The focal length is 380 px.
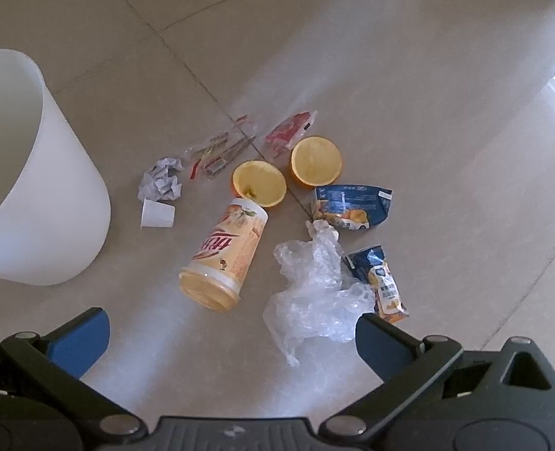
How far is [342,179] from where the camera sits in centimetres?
59.7

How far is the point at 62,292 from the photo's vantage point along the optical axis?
49.7 centimetres

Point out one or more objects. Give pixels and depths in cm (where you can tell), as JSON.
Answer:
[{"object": "tipped small white cup", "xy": [157, 213], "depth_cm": 51.3}, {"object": "red wrapper", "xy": [287, 132], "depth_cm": 53.1}, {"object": "capless drink bottle", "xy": [227, 256], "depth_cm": 46.4}, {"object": "clear wrapper", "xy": [219, 156]}, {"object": "floor", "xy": [426, 89], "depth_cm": 67.8}, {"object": "clear plastic bag", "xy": [310, 294]}]

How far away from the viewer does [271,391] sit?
1.614ft

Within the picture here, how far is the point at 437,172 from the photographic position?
0.623m

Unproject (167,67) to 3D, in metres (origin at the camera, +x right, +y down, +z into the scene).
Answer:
(-0.195, -0.292, 0.631)

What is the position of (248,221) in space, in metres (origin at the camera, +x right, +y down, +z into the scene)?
(-0.038, -0.005, 0.495)

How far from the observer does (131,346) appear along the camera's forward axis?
1.601 ft

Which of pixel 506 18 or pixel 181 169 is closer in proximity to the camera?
pixel 181 169

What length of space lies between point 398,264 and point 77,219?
1.507 feet

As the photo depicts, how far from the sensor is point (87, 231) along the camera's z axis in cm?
43.7

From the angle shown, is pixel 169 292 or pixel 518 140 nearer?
pixel 169 292

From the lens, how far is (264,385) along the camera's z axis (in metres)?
0.494

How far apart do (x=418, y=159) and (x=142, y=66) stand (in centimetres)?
52.9

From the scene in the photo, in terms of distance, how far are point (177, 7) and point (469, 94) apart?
2.114ft

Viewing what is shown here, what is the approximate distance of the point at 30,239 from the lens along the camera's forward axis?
0.323 meters

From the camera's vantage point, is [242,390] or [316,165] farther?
[316,165]
